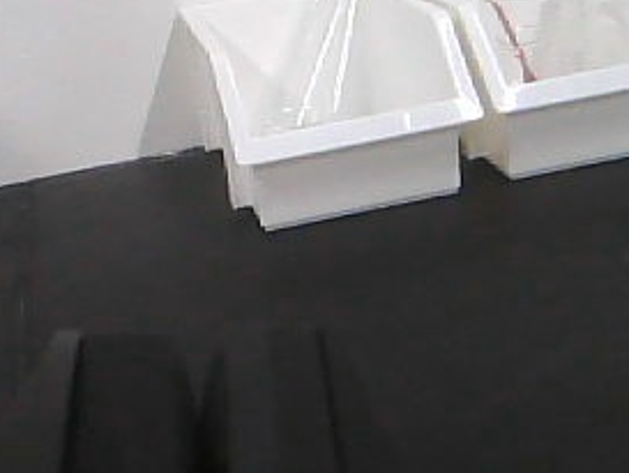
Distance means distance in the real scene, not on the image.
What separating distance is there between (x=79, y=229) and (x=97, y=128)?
0.481 ft

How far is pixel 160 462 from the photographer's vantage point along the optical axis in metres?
0.10

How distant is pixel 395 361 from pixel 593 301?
0.11 meters

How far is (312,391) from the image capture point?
0.10 m

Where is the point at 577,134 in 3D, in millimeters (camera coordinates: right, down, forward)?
(166, -65, 744)

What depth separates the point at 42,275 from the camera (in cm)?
70.0

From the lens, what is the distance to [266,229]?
0.72m

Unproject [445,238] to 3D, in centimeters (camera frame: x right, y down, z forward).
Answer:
(7.6, 0.1, 67.6)

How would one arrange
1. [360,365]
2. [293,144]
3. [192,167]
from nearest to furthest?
[360,365] → [293,144] → [192,167]

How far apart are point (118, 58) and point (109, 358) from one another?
2.580ft

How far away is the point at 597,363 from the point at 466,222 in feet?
0.59

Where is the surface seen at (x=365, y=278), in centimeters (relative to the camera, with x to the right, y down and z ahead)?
(2.8, 2.2, 63.9)

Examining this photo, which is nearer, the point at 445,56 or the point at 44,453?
the point at 44,453

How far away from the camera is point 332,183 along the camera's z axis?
0.72 meters

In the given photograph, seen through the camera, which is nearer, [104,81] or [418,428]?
[418,428]

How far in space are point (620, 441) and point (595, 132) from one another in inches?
12.43

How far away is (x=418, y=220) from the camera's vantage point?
70.8 centimetres

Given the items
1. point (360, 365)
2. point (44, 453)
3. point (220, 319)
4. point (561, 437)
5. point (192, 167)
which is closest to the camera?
point (44, 453)

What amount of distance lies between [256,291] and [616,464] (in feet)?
0.78

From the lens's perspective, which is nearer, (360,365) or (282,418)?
(282,418)

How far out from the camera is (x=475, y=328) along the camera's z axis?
0.57m

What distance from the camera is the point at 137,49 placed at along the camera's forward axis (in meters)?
0.87

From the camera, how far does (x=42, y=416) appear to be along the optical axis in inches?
3.92
